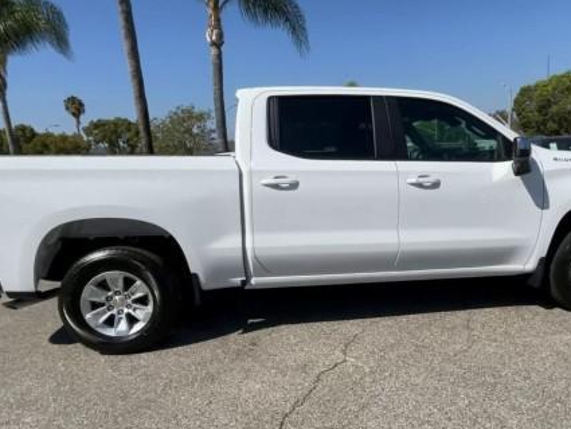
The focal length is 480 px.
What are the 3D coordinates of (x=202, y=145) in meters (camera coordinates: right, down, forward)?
(-3.21, -2.65, 18.59)

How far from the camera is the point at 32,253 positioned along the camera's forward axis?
3.40 m

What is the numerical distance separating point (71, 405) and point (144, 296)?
35.9 inches

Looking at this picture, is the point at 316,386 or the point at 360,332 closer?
the point at 316,386

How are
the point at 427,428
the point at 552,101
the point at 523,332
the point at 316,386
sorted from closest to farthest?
the point at 427,428 → the point at 316,386 → the point at 523,332 → the point at 552,101

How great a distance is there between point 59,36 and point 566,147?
17.4 metres

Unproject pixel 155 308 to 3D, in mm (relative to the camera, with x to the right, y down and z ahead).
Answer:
(-958, 694, 3535)

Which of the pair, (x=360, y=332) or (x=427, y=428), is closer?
(x=427, y=428)

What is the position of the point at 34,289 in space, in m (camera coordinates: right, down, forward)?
(-1.81, 0.54, 3.49)

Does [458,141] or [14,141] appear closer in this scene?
[458,141]

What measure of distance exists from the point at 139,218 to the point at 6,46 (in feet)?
58.7

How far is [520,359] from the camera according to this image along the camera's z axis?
3.17 meters

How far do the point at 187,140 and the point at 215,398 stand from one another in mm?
17795

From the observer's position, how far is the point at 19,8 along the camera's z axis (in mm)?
16969

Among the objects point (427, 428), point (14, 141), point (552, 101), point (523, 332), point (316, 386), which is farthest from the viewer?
point (552, 101)

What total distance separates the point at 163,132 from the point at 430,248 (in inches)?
730

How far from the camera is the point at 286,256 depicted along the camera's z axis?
3596mm

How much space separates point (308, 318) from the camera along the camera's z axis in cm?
415

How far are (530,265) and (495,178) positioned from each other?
83cm

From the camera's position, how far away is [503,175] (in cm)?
376

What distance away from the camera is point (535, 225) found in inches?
152

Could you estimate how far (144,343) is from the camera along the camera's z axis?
11.7ft

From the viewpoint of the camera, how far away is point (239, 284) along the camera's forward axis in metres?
3.66
